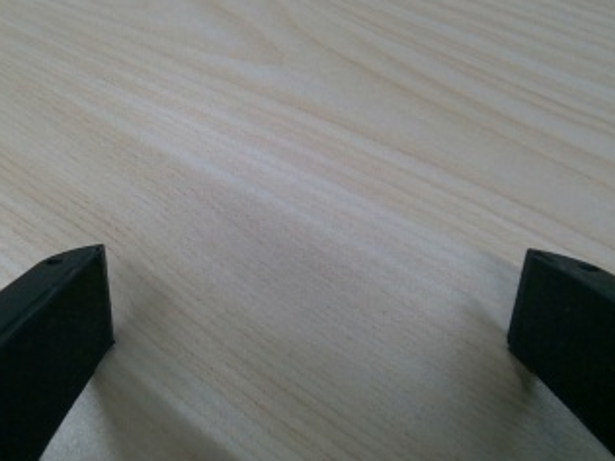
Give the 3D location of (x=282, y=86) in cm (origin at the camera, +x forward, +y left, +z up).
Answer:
(13.3, 0.8, 4.5)

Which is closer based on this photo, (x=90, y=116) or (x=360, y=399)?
(x=360, y=399)

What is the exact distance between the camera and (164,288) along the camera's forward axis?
0.328 feet

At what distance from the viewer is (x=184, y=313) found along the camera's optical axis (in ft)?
0.320

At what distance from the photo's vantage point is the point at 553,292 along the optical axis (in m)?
0.080

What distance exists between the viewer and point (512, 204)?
120 millimetres

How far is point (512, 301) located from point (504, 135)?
52 mm

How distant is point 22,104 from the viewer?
12.1cm

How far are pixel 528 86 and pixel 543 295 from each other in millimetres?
88

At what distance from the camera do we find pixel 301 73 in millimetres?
137

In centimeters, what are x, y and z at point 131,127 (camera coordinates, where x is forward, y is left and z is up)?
(12.1, 5.2, 3.0)

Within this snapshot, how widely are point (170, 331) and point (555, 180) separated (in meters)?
0.111

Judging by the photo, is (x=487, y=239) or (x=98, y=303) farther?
(x=487, y=239)

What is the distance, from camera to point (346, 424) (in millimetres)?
90

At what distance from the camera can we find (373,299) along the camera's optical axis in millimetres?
104

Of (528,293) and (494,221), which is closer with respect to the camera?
(528,293)

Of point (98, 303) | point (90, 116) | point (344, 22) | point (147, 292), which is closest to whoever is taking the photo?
point (98, 303)

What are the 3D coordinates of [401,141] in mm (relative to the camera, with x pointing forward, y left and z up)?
(127, -27, 26)

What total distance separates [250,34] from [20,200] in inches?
3.55

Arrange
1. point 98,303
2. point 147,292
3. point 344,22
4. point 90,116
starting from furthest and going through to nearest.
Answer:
point 344,22 > point 90,116 > point 147,292 > point 98,303

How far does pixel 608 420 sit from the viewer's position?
0.231 feet

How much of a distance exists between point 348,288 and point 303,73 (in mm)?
73

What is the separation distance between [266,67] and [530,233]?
0.300ft
